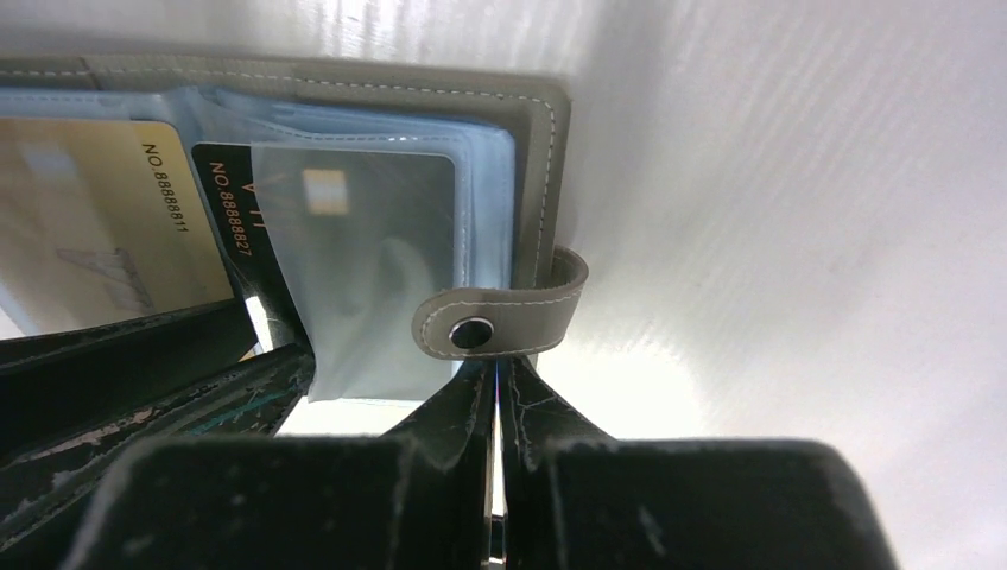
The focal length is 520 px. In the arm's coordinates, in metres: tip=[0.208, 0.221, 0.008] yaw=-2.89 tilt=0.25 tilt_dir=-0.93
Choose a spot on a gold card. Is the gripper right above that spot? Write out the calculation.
Gold card: pixel (109, 254)
Where the gripper would land: (497, 332)
Gap right in the picture ≈ -0.099 m
Gap up in the picture ≈ 0.031 m
Picture right, in the arm's axes = (cos(yaw), sin(yaw)) = (cos(-2.89), sin(-2.89)) = (-0.969, -0.249)
Picture up, in the arm's axes = (-sin(yaw), cos(yaw)) = (0.249, -0.969)
Move = gap right * picture right + gap up * picture up = -0.099 * (-0.969, -0.249) + 0.031 * (0.249, -0.969) = (0.104, -0.005) m
New position = tip + move = (0.208, 0.221) + (0.104, -0.005) = (0.312, 0.216) m
Distance to move = sqrt(0.104^2 + (-0.005)^2) = 0.104 m
Lined up (within 0.02 m)? 0.104 >= 0.02, so no
